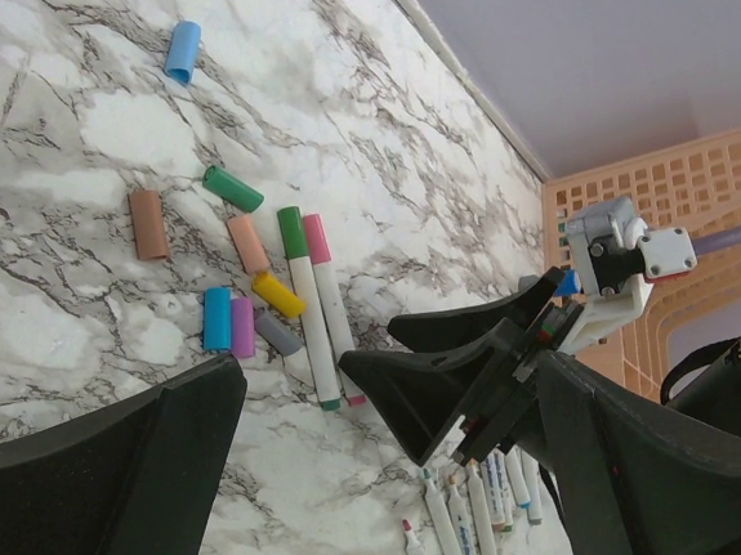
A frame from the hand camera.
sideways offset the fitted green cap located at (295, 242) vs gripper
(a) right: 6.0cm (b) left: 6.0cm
b
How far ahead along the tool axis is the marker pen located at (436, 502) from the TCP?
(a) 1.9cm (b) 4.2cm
b
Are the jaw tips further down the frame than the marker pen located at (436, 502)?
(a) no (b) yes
a
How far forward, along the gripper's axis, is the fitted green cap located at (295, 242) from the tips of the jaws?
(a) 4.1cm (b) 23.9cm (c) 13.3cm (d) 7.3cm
c
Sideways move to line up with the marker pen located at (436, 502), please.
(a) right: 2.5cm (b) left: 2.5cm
a
